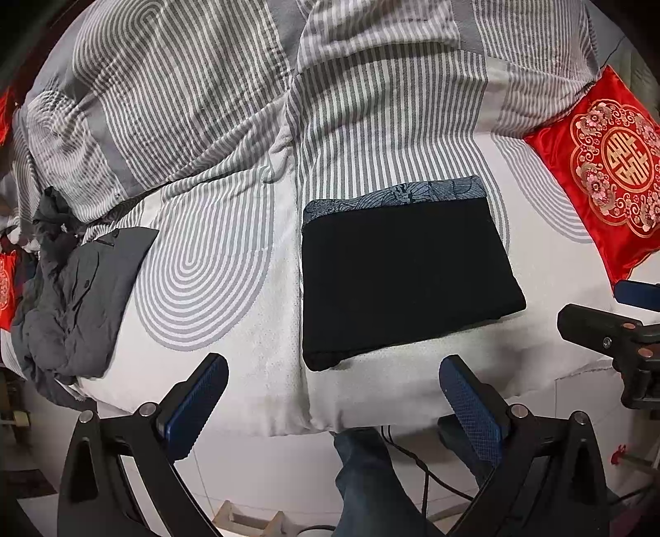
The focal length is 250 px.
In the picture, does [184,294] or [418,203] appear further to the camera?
[184,294]

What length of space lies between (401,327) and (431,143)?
348 millimetres

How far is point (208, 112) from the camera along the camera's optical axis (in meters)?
0.401

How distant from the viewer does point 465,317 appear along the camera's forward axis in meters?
0.247

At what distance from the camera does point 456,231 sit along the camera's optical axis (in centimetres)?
27.4

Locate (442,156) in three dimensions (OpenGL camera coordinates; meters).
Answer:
(0.207, 0.224, -0.377)

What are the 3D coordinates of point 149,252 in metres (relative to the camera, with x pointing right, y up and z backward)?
(-0.364, 0.065, -0.434)

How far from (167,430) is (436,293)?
27.0 centimetres

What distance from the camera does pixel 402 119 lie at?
0.412 metres

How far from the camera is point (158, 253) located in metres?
0.429

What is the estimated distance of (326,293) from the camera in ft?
0.968

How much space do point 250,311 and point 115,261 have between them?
0.403 metres

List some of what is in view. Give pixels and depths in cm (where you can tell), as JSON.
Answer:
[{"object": "bed", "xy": [248, 289], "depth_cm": 37.3}, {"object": "red cushion", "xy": [606, 165]}, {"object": "rumpled quilt", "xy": [186, 83]}]

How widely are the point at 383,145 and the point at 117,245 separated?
63.2cm

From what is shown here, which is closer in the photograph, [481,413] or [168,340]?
[481,413]

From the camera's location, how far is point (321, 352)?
0.282 meters

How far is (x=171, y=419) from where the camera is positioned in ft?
0.212
